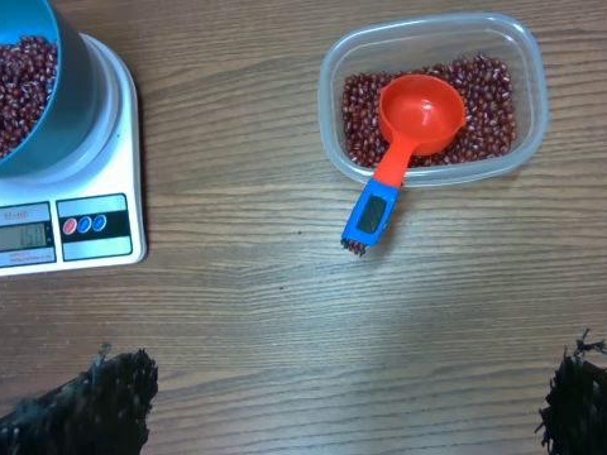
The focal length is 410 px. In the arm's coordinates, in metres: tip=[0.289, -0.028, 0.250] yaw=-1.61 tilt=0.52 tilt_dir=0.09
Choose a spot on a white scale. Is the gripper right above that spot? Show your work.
White scale: pixel (61, 221)
Going straight down, the gripper lands at: (381, 291)
Error right in the picture ≈ -0.287 m
Error up in the picture ≈ 0.061 m
Picture right, in the arm's axes = (cos(yaw), sin(yaw)) = (cos(-1.61), sin(-1.61)) = (-0.039, -0.999)
Picture up, in the arm's axes = (-sin(yaw), cos(yaw)) = (0.999, -0.039)
Move = error right * picture right + error up * picture up = -0.287 * (-0.039, -0.999) + 0.061 * (0.999, -0.039) = (0.072, 0.284) m
Target = tip + move = (0.289, -0.028) + (0.072, 0.284) = (0.361, 0.256) m
Length of the move = sqrt(0.072^2 + 0.284^2) = 0.293 m
Lined up (within 0.02 m)? 0.293 >= 0.02, so no
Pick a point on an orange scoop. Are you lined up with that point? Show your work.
Orange scoop: pixel (420, 101)
Going straight down, the gripper lands at: (381, 291)
Error right in the picture ≈ 0.033 m
Error up in the picture ≈ 0.155 m
Picture right, in the arm's axes = (cos(yaw), sin(yaw)) = (cos(-1.61), sin(-1.61)) = (-0.039, -0.999)
Picture up, in the arm's axes = (-sin(yaw), cos(yaw)) = (0.999, -0.039)
Move = error right * picture right + error up * picture up = 0.033 * (-0.039, -0.999) + 0.155 * (0.999, -0.039) = (0.154, -0.039) m
Target = tip + move = (0.289, -0.028) + (0.154, -0.039) = (0.443, -0.067) m
Length of the move = sqrt(0.154^2 + (-0.039)^2) = 0.159 m
Lined up (within 0.02 m)? 0.159 >= 0.02, so no
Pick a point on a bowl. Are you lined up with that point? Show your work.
Bowl: pixel (406, 44)
Going straight down, the gripper lands at: (381, 291)
Error right in the picture ≈ 0.022 m
Error up in the picture ≈ 0.190 m
Picture right, in the arm's axes = (cos(yaw), sin(yaw)) = (cos(-1.61), sin(-1.61)) = (-0.039, -0.999)
Picture up, in the arm's axes = (-sin(yaw), cos(yaw)) = (0.999, -0.039)
Move = error right * picture right + error up * picture up = 0.022 * (-0.039, -0.999) + 0.190 * (0.999, -0.039) = (0.189, -0.029) m
Target = tip + move = (0.289, -0.028) + (0.189, -0.029) = (0.478, -0.057) m
Length of the move = sqrt(0.189^2 + (-0.029)^2) = 0.191 m
Lined up (within 0.02 m)? 0.191 >= 0.02, so no
